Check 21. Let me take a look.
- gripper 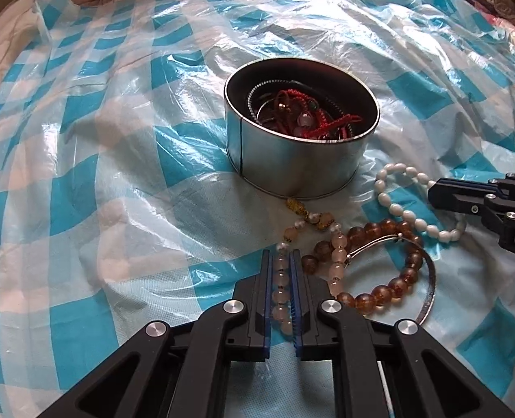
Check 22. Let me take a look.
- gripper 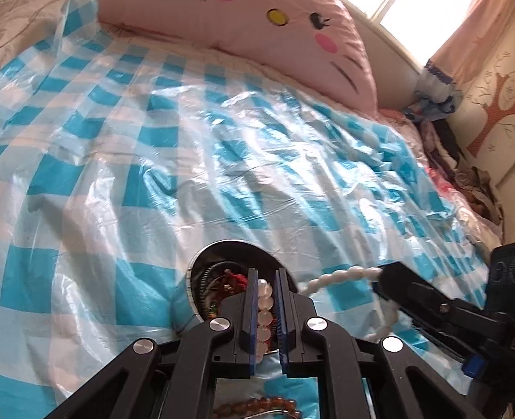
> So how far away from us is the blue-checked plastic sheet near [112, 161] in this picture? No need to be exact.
around 9 in
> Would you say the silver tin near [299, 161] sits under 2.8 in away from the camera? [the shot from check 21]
no
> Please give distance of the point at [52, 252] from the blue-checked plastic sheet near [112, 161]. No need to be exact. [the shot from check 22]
around 5 in
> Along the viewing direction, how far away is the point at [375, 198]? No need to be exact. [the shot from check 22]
around 18 in
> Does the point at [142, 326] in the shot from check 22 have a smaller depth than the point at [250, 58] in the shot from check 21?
yes
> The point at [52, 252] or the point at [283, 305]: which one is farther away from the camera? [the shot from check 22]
the point at [52, 252]
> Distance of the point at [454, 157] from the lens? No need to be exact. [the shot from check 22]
around 40 in
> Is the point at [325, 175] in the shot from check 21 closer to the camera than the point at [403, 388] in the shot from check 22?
no
